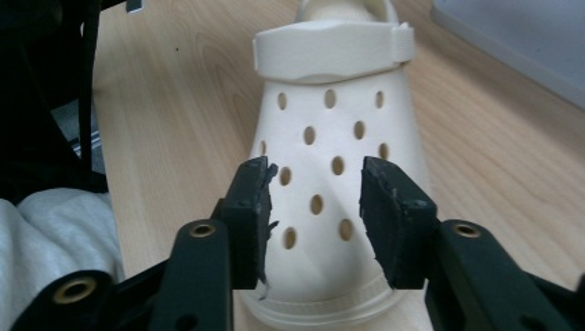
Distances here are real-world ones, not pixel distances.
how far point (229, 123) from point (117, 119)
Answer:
roughly 0.11 metres
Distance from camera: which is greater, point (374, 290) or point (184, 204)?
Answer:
point (184, 204)
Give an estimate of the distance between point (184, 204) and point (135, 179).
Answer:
roughly 0.05 metres
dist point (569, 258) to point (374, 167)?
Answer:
roughly 0.15 metres
